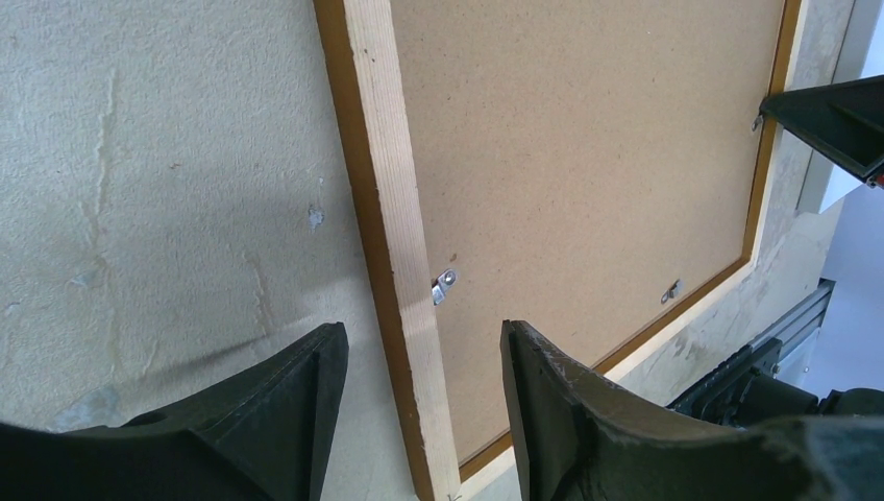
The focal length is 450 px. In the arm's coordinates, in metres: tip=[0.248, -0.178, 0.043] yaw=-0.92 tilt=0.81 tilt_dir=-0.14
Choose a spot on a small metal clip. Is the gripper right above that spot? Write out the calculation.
Small metal clip: pixel (445, 284)
Spot straight below the gripper: (395, 311)
Gap right in the picture ≈ 0.026 m
Gap up in the picture ≈ 0.003 m
Picture right, in the arm's axes = (cos(yaw), sin(yaw)) = (cos(-0.92), sin(-0.92)) = (0.606, -0.796)
Picture up, in the arm's axes = (-sin(yaw), cos(yaw)) = (0.796, 0.606)
Move = gap right × picture right + gap up × picture up = 0.026 × (0.606, -0.796) + 0.003 × (0.796, 0.606) = (0.018, -0.019) m
New position = tip + move = (0.248, -0.178) + (0.018, -0.019) = (0.266, -0.197) m
Length of the move = √(0.018² + (-0.019)²) = 0.026 m
Lined up (within 0.02 m)? 0.026 ≥ 0.02, so no
